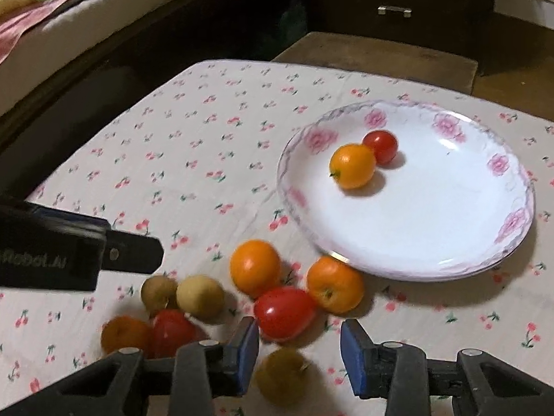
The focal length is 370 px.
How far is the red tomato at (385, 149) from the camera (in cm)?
28.8
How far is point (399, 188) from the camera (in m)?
0.269
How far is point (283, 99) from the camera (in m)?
0.381
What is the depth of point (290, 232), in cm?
26.1
